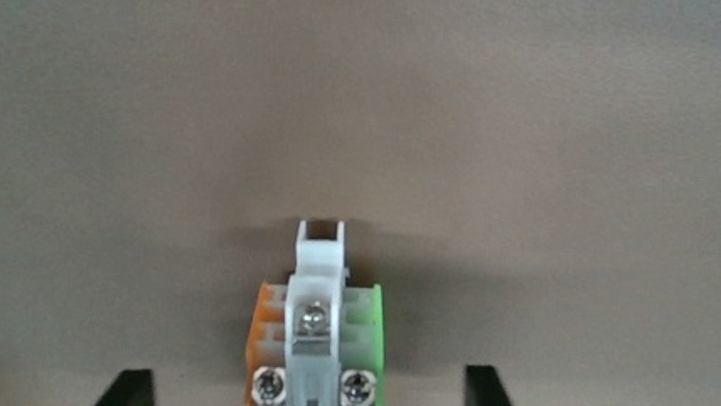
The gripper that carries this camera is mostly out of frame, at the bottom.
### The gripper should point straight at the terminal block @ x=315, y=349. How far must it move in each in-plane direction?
right: 0.3 cm, then up: 2.4 cm

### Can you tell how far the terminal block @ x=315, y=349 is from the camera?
13.1 cm

